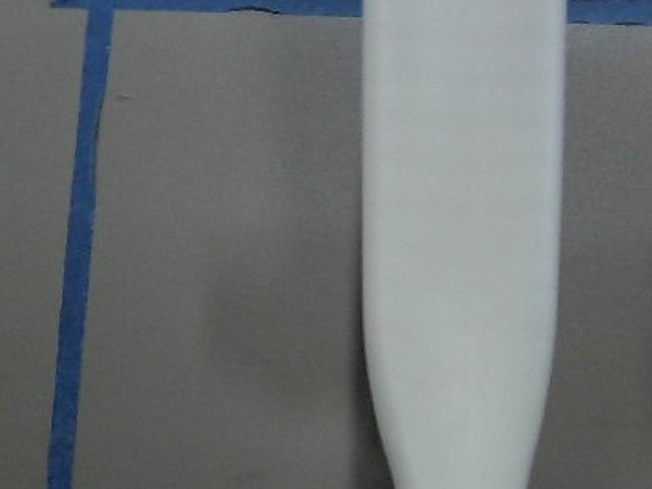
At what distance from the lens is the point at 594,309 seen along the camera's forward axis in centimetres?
24.7

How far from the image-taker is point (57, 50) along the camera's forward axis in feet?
0.950

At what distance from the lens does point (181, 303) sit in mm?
273

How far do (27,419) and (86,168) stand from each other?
9.7 centimetres

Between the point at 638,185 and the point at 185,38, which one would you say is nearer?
the point at 638,185

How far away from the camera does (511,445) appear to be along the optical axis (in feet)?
0.392

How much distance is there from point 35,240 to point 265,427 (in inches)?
4.41

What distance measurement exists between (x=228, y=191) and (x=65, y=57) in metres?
0.082

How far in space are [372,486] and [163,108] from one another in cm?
15.9

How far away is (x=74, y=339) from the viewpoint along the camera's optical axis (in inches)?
10.95

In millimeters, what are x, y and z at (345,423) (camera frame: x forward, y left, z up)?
(258, -7, -65)

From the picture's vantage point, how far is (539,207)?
0.398ft

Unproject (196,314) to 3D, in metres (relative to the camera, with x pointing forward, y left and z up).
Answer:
(0.271, 0.047, -0.026)

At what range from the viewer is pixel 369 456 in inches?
10.08

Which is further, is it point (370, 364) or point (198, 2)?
point (198, 2)

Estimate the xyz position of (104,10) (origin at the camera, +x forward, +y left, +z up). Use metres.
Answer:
(0.288, 0.083, 0.088)

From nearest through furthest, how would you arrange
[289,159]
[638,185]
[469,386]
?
1. [469,386]
2. [638,185]
3. [289,159]

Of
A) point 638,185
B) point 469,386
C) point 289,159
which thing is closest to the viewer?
point 469,386

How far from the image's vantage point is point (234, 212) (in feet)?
0.894

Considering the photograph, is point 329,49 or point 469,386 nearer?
point 469,386

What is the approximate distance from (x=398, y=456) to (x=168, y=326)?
0.545 ft

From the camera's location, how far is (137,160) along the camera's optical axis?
28.0cm

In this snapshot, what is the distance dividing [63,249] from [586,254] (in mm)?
193
